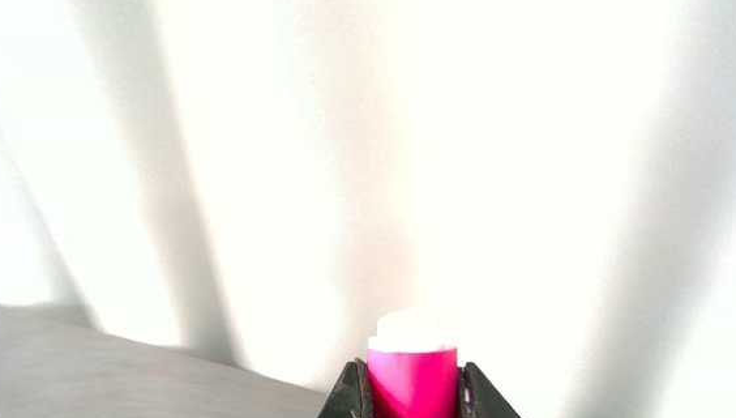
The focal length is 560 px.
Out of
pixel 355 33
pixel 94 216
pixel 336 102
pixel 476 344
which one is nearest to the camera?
pixel 355 33

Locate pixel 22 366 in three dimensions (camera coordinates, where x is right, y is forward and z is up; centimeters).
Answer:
(-30.5, 46.3, -13.8)

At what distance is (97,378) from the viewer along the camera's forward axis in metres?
0.444

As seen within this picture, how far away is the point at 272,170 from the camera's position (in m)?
0.344

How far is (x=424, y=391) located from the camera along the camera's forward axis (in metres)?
0.084

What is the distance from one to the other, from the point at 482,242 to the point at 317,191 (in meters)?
0.111

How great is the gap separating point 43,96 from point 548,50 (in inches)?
12.43

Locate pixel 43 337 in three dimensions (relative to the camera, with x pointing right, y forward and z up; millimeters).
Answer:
(-303, 494, -119)

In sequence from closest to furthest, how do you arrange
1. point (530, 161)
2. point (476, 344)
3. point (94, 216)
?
point (530, 161) → point (476, 344) → point (94, 216)

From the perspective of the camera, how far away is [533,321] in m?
0.337

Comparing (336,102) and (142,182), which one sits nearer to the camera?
(336,102)

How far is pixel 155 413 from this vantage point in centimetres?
40.8

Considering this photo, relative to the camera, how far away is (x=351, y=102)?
31.5 centimetres

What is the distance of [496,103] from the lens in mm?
252

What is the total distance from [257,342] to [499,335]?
18.8 centimetres

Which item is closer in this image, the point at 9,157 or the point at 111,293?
the point at 9,157

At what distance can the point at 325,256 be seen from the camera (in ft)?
1.225

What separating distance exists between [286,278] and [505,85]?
210mm

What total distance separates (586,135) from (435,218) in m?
0.091

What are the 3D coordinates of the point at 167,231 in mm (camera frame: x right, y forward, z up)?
(-158, 430, -18)

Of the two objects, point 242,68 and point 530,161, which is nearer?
point 530,161

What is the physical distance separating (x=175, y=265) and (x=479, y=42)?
316 mm

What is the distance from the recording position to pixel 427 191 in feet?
1.044
